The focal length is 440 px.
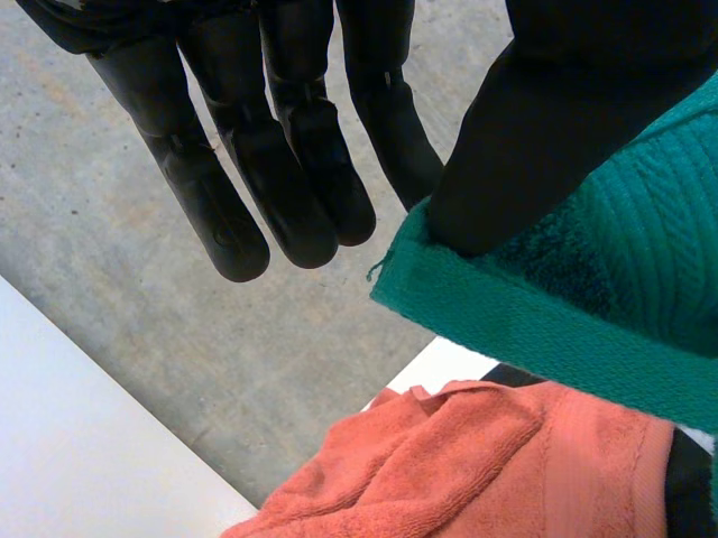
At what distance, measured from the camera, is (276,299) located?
0.615 meters

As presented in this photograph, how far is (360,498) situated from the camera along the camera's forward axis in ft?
1.029

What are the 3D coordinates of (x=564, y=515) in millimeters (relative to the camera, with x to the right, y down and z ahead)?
(112, 133, 238)

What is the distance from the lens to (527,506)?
0.258m

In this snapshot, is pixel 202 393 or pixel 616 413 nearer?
pixel 616 413

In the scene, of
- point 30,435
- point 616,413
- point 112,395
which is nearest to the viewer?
point 616,413

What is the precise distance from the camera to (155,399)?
1.994 feet

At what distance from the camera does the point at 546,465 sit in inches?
10.56

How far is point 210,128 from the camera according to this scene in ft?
1.932

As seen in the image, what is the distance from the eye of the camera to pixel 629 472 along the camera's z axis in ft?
0.730

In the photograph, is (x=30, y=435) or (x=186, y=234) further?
(x=186, y=234)

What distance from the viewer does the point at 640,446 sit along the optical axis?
23.2 cm

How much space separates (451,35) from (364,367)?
487 millimetres

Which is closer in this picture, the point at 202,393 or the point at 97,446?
the point at 97,446

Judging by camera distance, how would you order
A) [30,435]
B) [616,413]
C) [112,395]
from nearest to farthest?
[616,413] < [30,435] < [112,395]

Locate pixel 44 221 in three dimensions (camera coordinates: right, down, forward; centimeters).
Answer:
(-41.7, -6.8, 57.6)

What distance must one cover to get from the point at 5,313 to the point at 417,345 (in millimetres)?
531

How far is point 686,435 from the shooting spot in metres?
0.230

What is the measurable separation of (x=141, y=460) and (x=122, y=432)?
0.139 ft

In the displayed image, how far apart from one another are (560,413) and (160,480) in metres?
0.469

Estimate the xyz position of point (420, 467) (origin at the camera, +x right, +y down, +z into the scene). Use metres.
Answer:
(0.043, 0.139, 0.312)

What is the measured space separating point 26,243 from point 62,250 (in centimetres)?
4.5

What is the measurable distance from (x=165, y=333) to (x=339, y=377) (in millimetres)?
249
